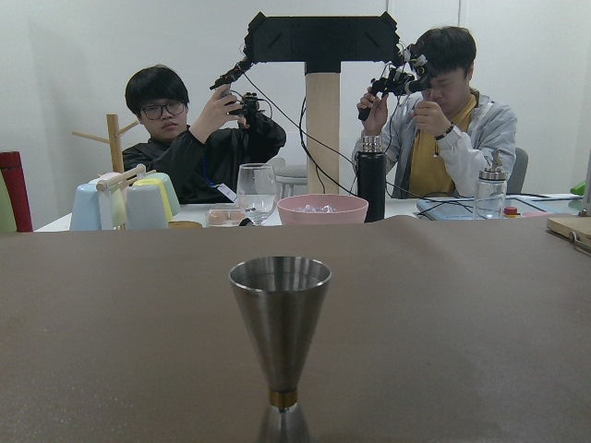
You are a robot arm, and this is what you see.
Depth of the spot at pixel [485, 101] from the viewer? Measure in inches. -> 55.6 inches
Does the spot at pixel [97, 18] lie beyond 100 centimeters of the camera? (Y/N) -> Y
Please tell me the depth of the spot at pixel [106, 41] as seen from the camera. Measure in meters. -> 2.374 meters
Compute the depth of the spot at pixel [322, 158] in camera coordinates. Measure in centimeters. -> 128.7 centimeters
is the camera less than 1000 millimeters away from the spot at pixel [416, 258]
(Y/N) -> Y
